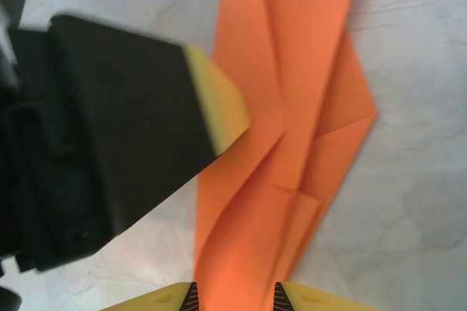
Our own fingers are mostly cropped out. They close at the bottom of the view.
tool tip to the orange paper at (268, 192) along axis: 4.5 cm
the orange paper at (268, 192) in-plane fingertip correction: right: 1.4 cm, then up: 1.3 cm
